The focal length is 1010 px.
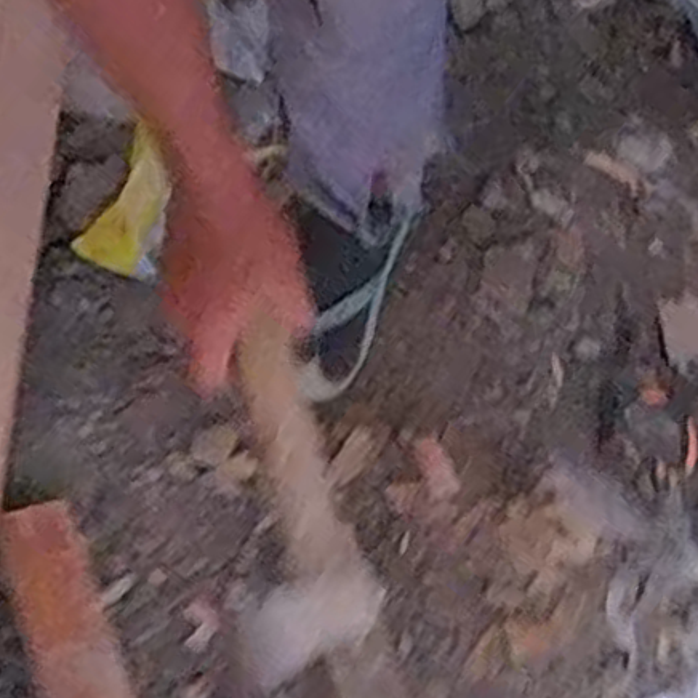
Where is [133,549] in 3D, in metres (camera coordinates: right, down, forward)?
(-0.192, 0.180, 0.903)

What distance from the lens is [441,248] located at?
1.03 metres

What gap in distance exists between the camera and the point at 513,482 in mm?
943

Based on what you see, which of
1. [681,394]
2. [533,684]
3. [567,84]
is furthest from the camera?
[567,84]

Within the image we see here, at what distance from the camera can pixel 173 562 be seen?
2.972ft

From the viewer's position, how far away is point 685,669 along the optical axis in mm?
861

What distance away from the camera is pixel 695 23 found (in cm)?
105.9

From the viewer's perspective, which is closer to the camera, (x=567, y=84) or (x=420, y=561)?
(x=420, y=561)

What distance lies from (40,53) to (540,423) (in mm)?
576

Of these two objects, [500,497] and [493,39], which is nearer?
[500,497]

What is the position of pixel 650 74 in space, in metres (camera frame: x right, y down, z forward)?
(0.316, -0.286, 1.070)

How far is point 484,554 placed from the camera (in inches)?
36.03

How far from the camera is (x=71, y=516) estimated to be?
35.27 inches

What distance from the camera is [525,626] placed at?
89.0 centimetres

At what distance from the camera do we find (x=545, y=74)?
109.4 cm

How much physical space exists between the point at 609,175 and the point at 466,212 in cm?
15.3

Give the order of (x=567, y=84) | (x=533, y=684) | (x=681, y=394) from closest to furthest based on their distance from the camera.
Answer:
(x=533, y=684) → (x=681, y=394) → (x=567, y=84)

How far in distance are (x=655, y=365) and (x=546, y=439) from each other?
0.13 m

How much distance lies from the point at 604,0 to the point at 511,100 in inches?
5.78

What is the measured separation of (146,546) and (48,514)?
0.09m

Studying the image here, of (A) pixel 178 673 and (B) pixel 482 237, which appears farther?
(B) pixel 482 237

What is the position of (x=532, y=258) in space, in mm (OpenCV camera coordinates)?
(186, -91, 1028)

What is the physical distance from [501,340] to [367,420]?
15.6 cm
